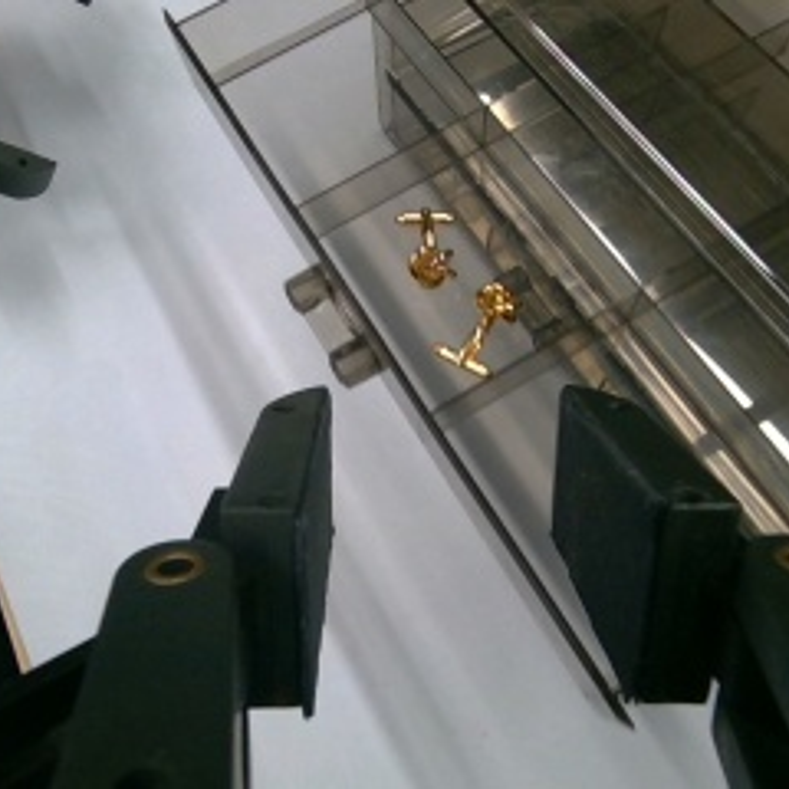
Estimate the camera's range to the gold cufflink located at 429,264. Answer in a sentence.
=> The gold cufflink located at 429,264 appears at a camera distance of 20.1 centimetres.
